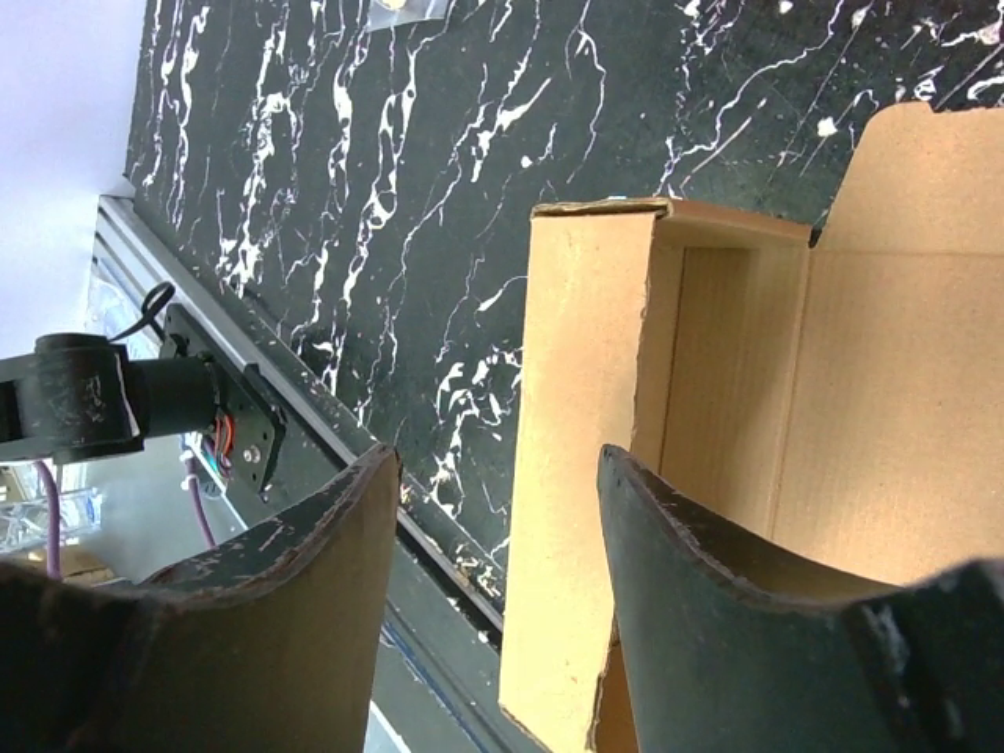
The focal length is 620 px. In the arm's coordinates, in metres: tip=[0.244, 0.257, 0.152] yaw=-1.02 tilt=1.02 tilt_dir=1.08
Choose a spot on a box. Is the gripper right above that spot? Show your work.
Box: pixel (813, 391)
Going straight down, the gripper lands at: (717, 417)
Gap right in the picture ≈ 0.038 m
Gap up in the picture ≈ 0.012 m
Picture right, in the arm's axes = (cos(yaw), sin(yaw)) = (cos(-1.02), sin(-1.02)) = (0.523, -0.852)
Picture up, in the arm's axes = (-sin(yaw), cos(yaw)) = (0.852, 0.523)
Move = gap right · picture right + gap up · picture up = 0.038 · (0.523, -0.852) + 0.012 · (0.852, 0.523) = (0.030, -0.026) m
Goal = tip + move = (0.244, 0.257) + (0.030, -0.026) = (0.274, 0.231) m
Length of the move = √(0.030² + (-0.026)²) = 0.040 m
Lined up (within 0.02 m)? 0.040 ≥ 0.02, so no
